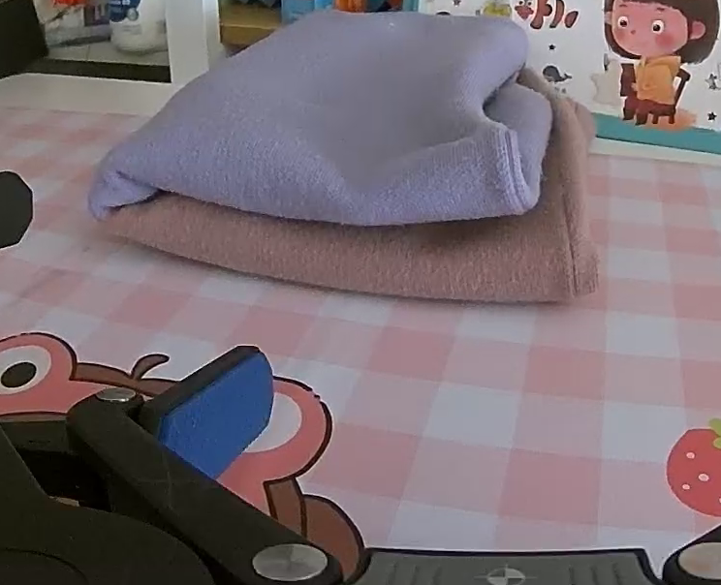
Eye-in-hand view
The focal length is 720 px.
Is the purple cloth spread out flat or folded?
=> The purple cloth is folded.
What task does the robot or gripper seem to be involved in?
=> It seems to be handling or folding cloth items and stacking them on a table.
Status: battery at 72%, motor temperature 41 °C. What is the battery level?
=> 72%
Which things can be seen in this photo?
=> In view are a purple cloth, a brownish-pink cloth, a checkered table covering with cartoon prints, a picture of a child, and parts of a black gripper with a blue pad.
Which of the point at (454,575) and the printed strawberry @ (720,465) is at the front, depth-wise?
=> The point at (454,575)
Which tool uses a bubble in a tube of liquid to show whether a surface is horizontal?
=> A spirit level
